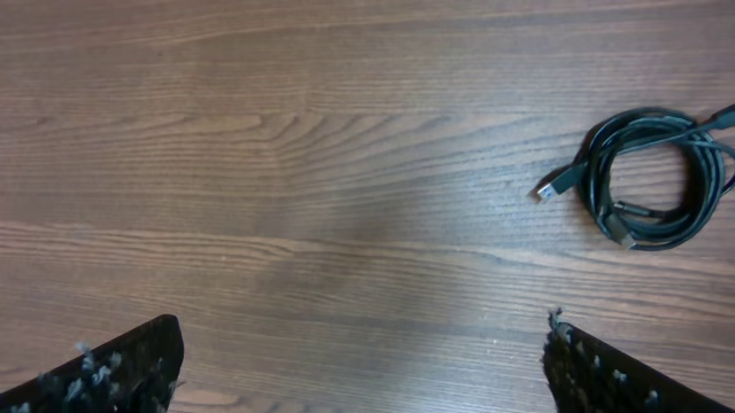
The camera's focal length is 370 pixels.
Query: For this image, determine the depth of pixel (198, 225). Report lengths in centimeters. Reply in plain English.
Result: The camera is separated from pixel (198, 225) by 38.8 centimeters.
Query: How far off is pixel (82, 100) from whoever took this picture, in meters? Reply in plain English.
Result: From the lens, pixel (82, 100) is about 0.418 meters away.
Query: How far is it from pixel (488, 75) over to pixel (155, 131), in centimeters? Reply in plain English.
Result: A straight line from pixel (488, 75) to pixel (155, 131) would be 34.8 centimeters long.
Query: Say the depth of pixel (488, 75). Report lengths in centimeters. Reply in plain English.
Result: The estimated depth of pixel (488, 75) from the camera is 34.1 centimeters.
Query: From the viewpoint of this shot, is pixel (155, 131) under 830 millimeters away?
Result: yes
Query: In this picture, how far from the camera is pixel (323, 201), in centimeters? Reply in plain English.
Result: Pixel (323, 201) sits 36.5 centimeters from the camera.
